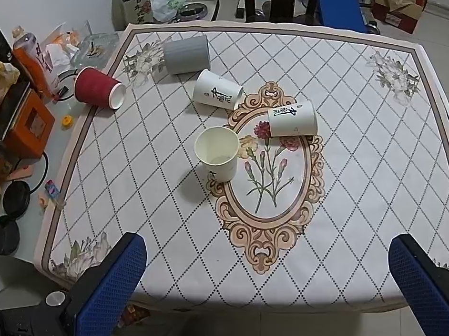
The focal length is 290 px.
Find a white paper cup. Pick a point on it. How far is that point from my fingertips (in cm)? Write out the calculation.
Where the fingertips would meet: pixel (268, 233), depth ≈ 12.9 cm
White paper cup: pixel (217, 147), depth ≈ 48.6 cm
Ahead = object depth − fingertip depth = 48.6 − 12.9 = 35.7 cm
Right of the fingertips ≈ -8.3 cm
Down from the fingertips ≈ -4.4 cm
Distance = √(ahead² + right² + down²) = √(35.7² + (-8.3)² + (-4.4)²) = 36.9 cm
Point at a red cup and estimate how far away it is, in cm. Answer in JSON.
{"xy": [100, 89], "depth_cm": 56.5}
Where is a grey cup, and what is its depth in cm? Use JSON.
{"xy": [185, 55], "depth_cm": 61.7}
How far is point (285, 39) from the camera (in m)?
0.755
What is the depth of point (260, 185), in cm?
53.5
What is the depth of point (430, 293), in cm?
7.7
